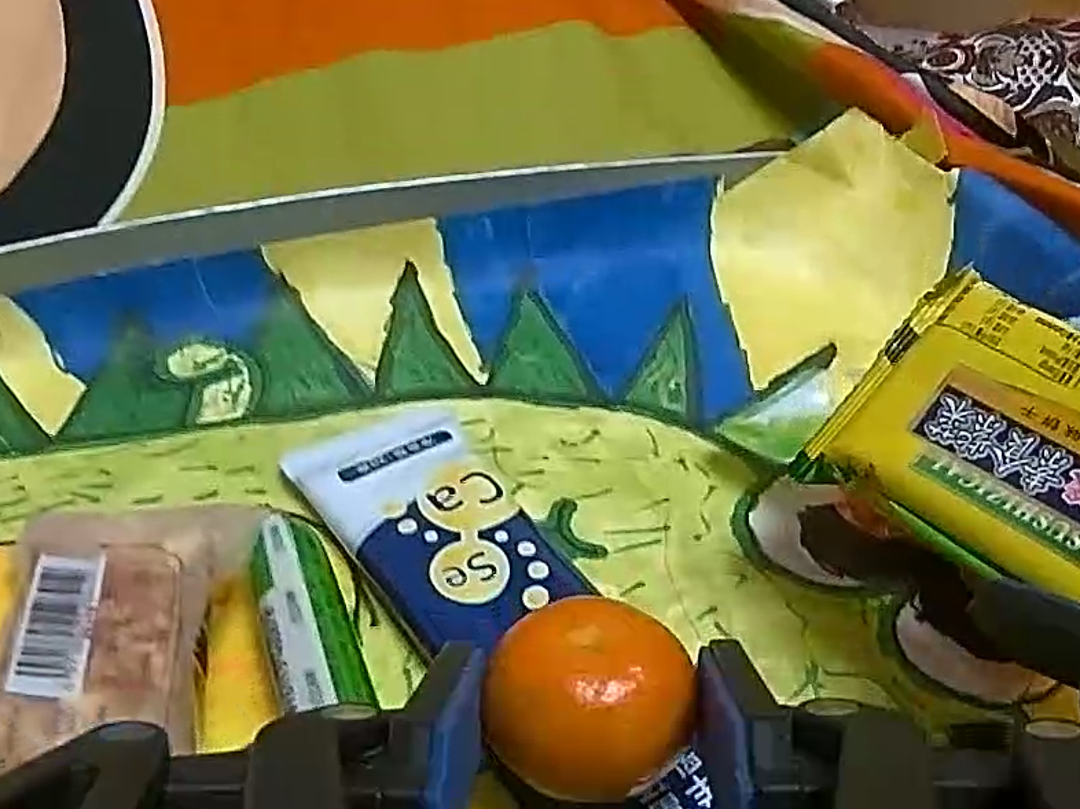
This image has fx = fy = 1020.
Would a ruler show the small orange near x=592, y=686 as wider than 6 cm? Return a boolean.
False

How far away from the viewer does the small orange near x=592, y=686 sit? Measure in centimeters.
Approximately 14 cm.

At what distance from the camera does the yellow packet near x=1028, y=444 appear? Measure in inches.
Approximately 7 in.

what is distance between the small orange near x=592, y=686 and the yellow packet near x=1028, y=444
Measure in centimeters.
Approximately 9 cm.

